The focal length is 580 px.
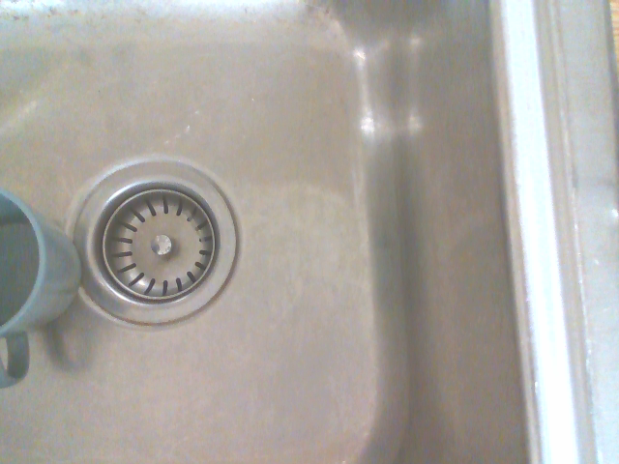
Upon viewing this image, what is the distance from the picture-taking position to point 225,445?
289mm

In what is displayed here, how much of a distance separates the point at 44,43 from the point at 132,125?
6.1 cm

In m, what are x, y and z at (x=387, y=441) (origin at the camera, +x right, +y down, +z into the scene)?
(0.039, 0.109, 0.301)

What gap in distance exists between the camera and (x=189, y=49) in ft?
1.01

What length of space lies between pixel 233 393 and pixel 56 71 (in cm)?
18.6

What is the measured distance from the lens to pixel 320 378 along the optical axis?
29.7cm

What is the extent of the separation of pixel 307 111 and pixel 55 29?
135 mm

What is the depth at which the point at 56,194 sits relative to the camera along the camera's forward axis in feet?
0.97

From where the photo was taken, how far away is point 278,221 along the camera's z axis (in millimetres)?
303

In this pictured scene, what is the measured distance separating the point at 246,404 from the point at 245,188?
0.11 meters

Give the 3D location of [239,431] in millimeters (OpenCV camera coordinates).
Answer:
(-35, 101, 290)

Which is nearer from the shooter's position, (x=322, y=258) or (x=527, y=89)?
(x=527, y=89)

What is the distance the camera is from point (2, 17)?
0.30m

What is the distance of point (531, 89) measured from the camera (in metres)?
0.21

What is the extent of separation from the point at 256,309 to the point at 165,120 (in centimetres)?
10.8

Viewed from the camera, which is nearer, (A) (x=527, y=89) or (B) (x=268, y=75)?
(A) (x=527, y=89)

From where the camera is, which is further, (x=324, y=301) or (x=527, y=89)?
(x=324, y=301)

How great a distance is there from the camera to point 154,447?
28.7 cm

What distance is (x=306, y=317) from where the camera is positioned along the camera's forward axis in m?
0.30

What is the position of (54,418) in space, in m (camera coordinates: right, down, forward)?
(-0.123, 0.092, 0.285)

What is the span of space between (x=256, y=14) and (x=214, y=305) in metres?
0.15
